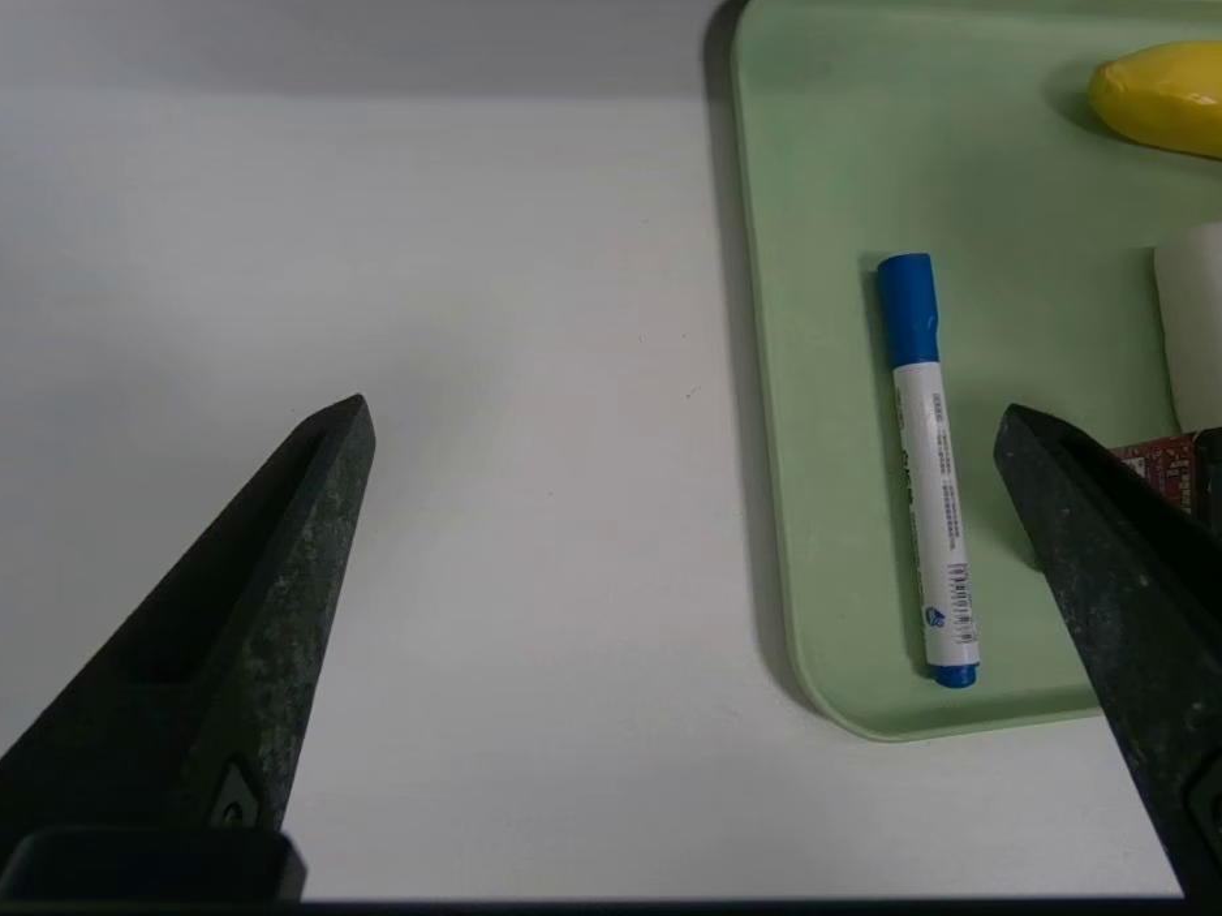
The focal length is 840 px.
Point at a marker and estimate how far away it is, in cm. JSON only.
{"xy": [904, 272], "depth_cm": 28.4}
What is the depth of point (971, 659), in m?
0.267
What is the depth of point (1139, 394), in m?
0.311
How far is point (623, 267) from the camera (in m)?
0.285
